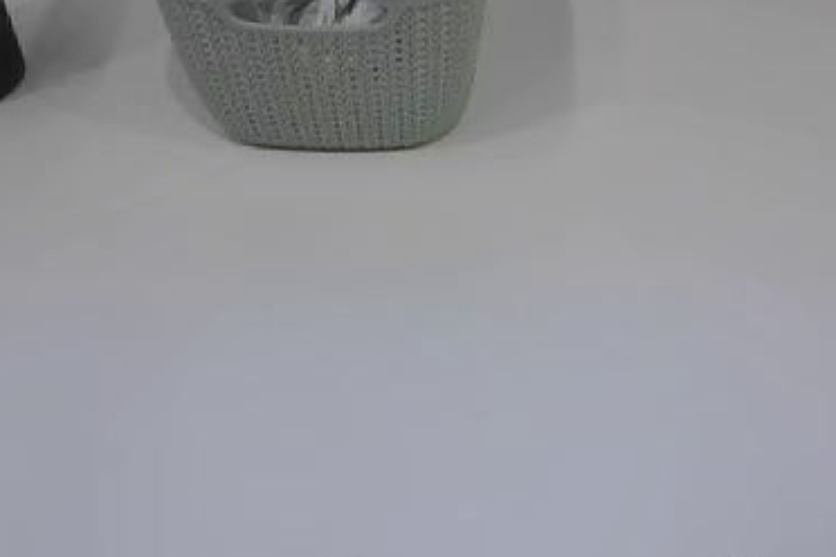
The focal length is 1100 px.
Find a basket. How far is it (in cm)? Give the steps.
Position in the image: (401, 39)
Endpoints: (160, 12), (484, 12)
Apparent size = 484 - 160 = 324 px
True size: about 14.4 cm
Depth = focal length * true size / apparent size = 1100 * 14.4 / 324 = 48.9 cm
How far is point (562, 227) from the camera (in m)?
0.514
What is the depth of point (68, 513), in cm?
40.2
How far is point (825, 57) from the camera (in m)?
0.615
